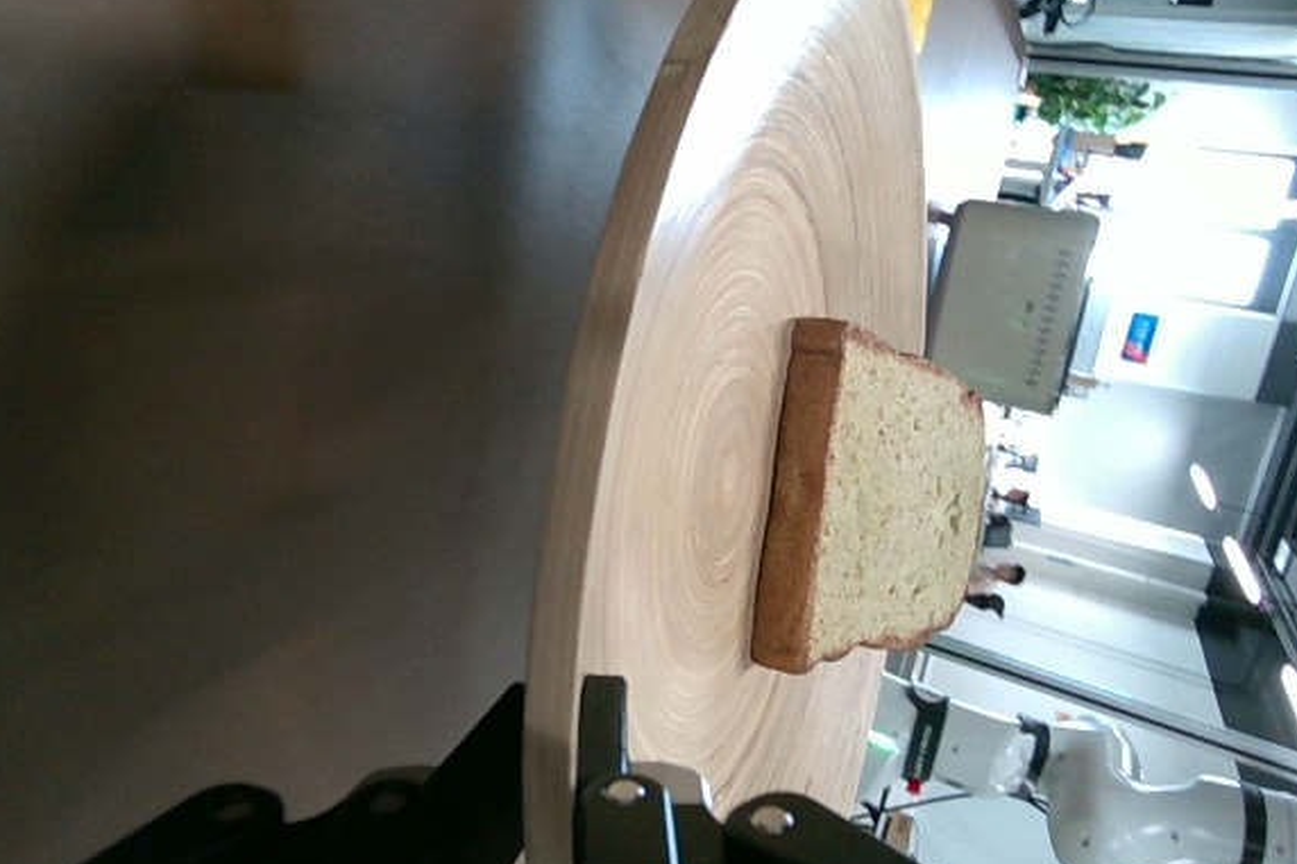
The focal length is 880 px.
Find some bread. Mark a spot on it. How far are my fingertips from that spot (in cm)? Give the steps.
Where the fingertips would meet: at (557, 727), depth ≈ 16.4 cm
Bread: at (869, 543), depth ≈ 29.8 cm
Forward = object depth - fingertip depth = 29.8 - 16.4 = 13.4 cm
Right of the fingertips ≈ 9.8 cm
Down from the fingertips ≈ -1.2 cm
Total distance = √(forward² + right² + down²) = √(13.4² + 9.8² + (-1.2)²) = 16.6 cm
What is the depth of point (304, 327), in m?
0.194
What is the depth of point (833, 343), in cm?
26.9
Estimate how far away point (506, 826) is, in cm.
13.2
